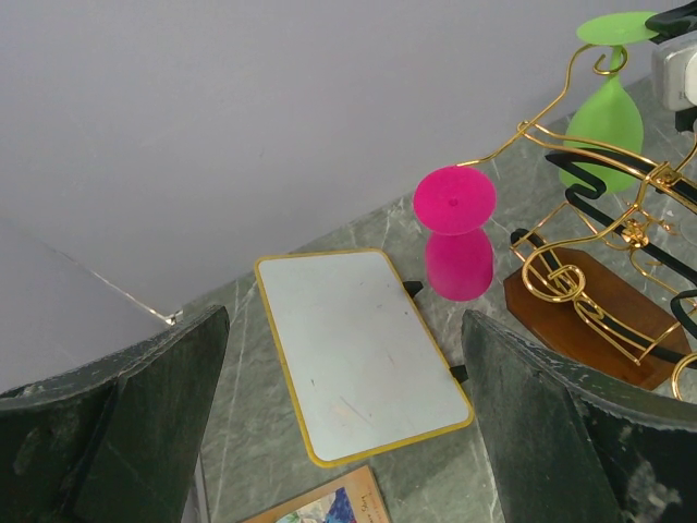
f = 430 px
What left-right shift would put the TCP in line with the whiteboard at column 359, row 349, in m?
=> right 0.012 m
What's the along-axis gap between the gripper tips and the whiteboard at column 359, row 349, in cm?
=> 18.5 cm
